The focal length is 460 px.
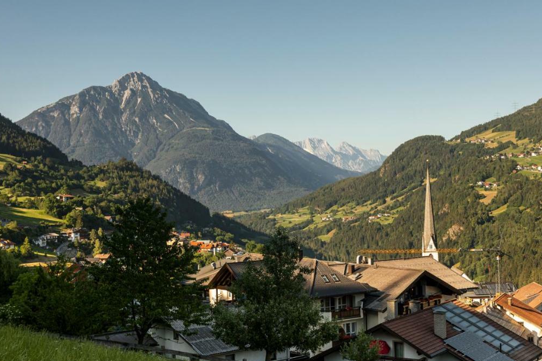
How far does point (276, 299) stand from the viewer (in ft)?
81.3

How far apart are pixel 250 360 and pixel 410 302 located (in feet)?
56.3

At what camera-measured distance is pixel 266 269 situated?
25.8m

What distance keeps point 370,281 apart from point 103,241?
31.4 metres

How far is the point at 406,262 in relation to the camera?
2545 inches

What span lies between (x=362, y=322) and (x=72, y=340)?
36.5 m

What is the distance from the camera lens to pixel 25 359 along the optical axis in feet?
21.1

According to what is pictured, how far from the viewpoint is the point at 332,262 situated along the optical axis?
57.7 metres

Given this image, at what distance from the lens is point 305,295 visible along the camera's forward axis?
997 inches

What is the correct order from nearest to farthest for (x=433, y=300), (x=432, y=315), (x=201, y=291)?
(x=201, y=291)
(x=432, y=315)
(x=433, y=300)

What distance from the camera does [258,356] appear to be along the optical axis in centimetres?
3426

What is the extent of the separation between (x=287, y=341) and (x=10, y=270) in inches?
1074

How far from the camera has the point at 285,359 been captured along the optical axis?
36.1 metres

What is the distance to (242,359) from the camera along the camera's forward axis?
32739 millimetres

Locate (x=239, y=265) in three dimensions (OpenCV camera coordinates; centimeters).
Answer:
(-298, 813, 4344)

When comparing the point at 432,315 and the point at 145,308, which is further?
the point at 432,315

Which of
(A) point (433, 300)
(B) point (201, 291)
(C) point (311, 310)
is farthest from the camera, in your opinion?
(A) point (433, 300)

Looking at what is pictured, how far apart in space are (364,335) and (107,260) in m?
15.7

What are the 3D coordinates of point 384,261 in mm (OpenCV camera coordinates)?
(15555, 11159, 62646)

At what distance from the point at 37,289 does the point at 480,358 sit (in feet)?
92.1

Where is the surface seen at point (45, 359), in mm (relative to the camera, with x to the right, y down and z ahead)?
(-3410, 2722, 6933)

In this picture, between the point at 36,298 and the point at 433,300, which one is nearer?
the point at 36,298
